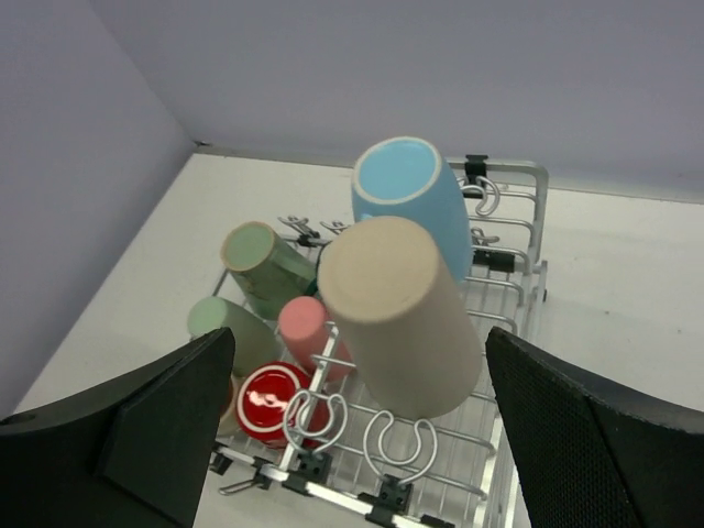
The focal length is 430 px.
[request] What is the direct line distance between the spot at x=372, y=17 and the beige cup located at x=402, y=314?
A: 0.292 m
B: 0.168 m
C: 0.097 m
D: 0.506 m
[reply] D: 0.506 m
[request] What's the front-to-back distance from the spot at x=646, y=399 to the beige cup located at x=402, y=314, relative to the camera?
A: 0.110 m
B: 0.207 m
C: 0.059 m
[reply] A: 0.110 m
[request] Which is at less depth: the spot at x=299, y=243 or the spot at x=629, y=37?
A: the spot at x=629, y=37
B: the spot at x=299, y=243
[reply] A: the spot at x=629, y=37
